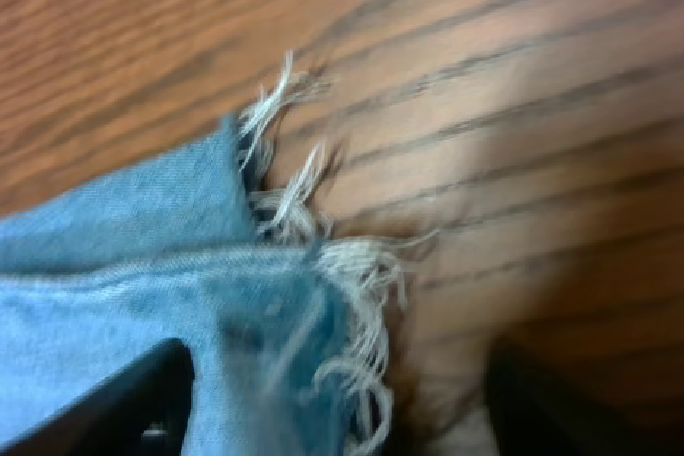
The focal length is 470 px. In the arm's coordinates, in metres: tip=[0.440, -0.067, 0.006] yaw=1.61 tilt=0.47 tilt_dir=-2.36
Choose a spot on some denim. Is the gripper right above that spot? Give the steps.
Denim: at (32, 300)
Going straight down, the gripper lands at: (358, 338)
Offset right in the image ≈ -0.101 m
Offset up in the image ≈ -0.002 m
Image right, in the arm's axes = (cos(yaw), sin(yaw)) = (cos(1.61), sin(1.61)) = (-0.039, 0.999)
Image up, in the arm's axes = (-sin(yaw), cos(yaw)) = (-0.999, -0.039)
Move = offset right × image right + offset up × image up = -0.101 × (-0.039, 0.999) + (-0.002) × (-0.999, -0.039) = (0.006, -0.101) m
Target = tip + move = (0.440, -0.067) + (0.006, -0.101) = (0.446, -0.168) m
Distance to move = √(0.006² + (-0.101)²) = 0.101 m
Lined up (within 0.02 m)? 0.101 ≥ 0.02, so no
